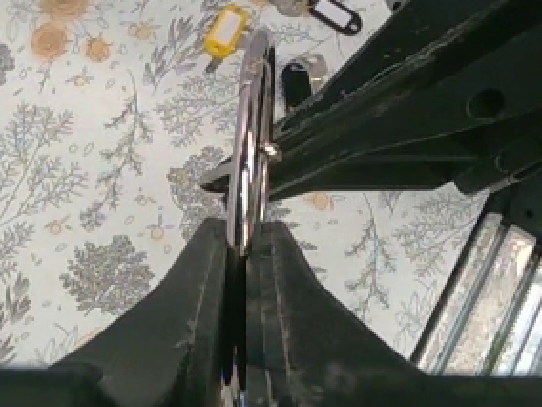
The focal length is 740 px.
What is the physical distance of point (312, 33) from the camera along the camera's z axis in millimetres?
595

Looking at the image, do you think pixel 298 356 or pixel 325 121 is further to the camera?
pixel 325 121

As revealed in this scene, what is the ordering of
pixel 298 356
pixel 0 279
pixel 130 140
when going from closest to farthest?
pixel 298 356, pixel 0 279, pixel 130 140

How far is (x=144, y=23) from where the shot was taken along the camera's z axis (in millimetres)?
583

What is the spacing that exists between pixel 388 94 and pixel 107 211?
14.58 inches

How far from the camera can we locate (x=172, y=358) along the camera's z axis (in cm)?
8.0

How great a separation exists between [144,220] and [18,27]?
189 millimetres

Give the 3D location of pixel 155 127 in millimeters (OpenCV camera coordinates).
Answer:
(-87, -58, 558)

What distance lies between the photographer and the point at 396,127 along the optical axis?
7.83 inches

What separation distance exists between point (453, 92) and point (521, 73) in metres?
0.018

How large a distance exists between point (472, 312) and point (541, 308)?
0.051 meters

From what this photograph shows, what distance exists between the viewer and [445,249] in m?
0.552

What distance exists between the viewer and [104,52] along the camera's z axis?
572 millimetres

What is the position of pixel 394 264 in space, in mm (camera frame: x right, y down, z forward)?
(89, 43, 545)

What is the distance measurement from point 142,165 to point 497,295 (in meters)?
0.275

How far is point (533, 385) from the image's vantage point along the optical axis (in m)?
0.034

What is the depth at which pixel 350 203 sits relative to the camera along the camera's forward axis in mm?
555

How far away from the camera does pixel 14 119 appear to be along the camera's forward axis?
0.549m

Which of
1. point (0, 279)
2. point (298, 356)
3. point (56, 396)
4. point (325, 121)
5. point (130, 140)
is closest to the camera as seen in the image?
point (56, 396)

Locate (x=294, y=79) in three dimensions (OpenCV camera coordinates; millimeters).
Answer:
(18, -97, 570)

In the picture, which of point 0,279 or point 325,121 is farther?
point 0,279

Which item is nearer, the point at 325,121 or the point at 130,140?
the point at 325,121

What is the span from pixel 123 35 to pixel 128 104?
6.0cm
